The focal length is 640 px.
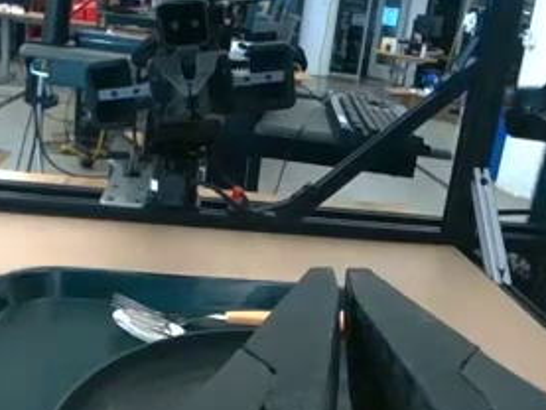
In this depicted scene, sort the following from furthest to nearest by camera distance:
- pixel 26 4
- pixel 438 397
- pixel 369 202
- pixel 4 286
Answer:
pixel 26 4, pixel 369 202, pixel 4 286, pixel 438 397

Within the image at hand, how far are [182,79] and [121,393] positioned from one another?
296 mm

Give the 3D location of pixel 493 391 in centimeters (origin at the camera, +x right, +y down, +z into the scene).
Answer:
(2.2, 1.9, 6.5)

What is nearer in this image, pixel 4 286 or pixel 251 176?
pixel 4 286

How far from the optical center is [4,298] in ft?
1.673

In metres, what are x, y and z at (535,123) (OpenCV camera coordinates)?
(0.359, -0.112, 0.863)

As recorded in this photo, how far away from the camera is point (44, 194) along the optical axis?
2.565 ft

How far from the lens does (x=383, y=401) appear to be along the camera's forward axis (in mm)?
79

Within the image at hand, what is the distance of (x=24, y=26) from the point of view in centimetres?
524.3

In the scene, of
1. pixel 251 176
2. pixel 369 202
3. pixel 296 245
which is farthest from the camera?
pixel 251 176

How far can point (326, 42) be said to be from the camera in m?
4.945

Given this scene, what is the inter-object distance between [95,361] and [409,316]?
407 mm

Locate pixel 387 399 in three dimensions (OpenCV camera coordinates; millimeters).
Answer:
(14, 23, 77)

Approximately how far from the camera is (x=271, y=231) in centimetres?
77.9

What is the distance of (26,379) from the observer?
0.424 metres

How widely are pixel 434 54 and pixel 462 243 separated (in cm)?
423.6

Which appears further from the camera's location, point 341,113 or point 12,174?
point 341,113

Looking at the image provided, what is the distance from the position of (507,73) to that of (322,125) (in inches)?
17.66

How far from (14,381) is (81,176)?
1.606 feet

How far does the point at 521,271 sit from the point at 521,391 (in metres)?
0.835

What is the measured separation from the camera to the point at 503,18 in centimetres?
74.3

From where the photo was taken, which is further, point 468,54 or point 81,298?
point 468,54

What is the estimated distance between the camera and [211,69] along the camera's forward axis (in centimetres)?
57.5
